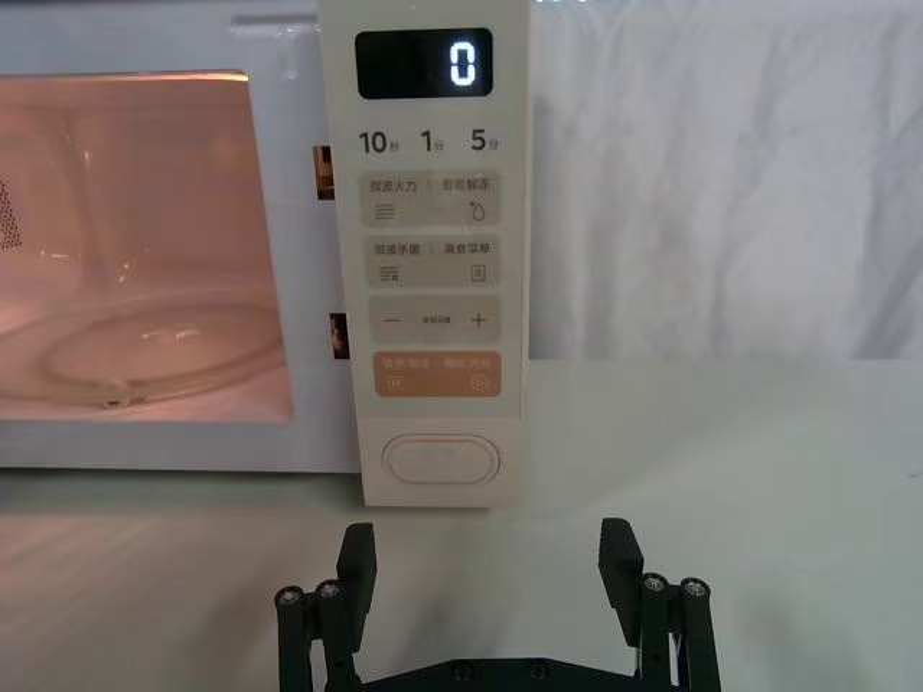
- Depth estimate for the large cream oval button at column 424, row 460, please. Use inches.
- The depth of the large cream oval button at column 424, row 460 is 11.1 inches.
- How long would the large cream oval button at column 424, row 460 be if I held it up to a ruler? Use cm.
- The span of the large cream oval button at column 424, row 460 along its longest direction is 5.7 centimeters.
